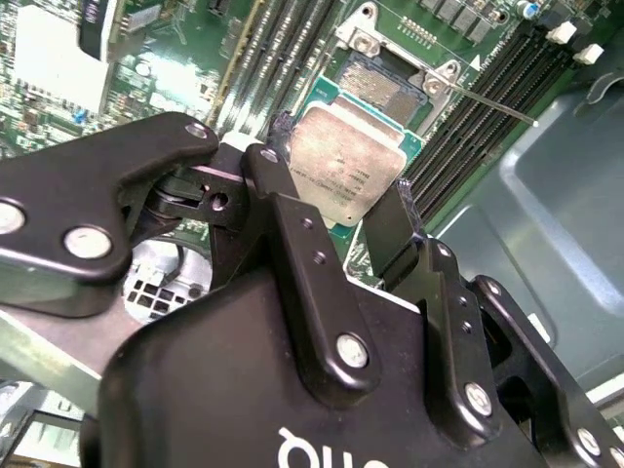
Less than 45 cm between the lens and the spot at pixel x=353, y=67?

Yep

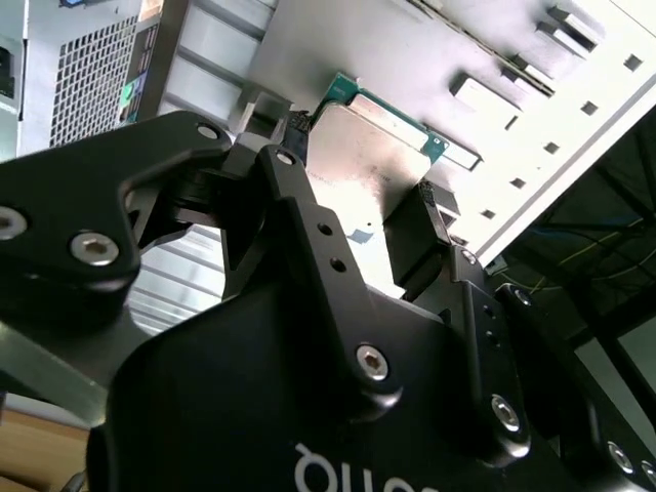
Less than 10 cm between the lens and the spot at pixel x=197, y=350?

Yep

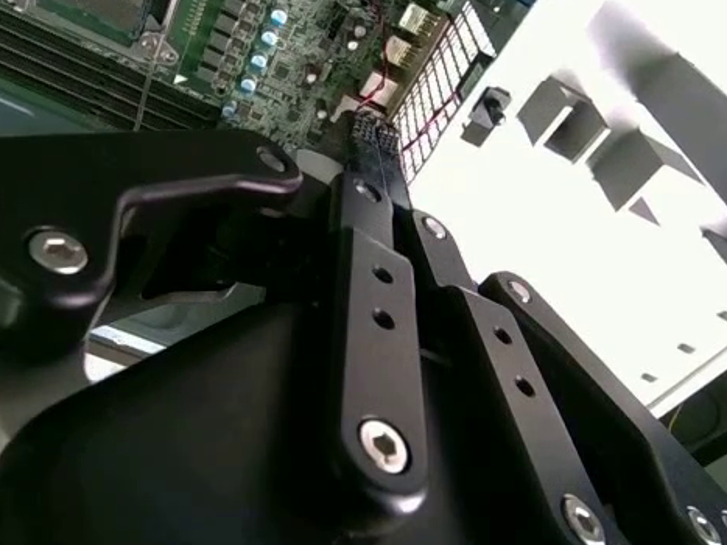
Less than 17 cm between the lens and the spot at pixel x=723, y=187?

Nope

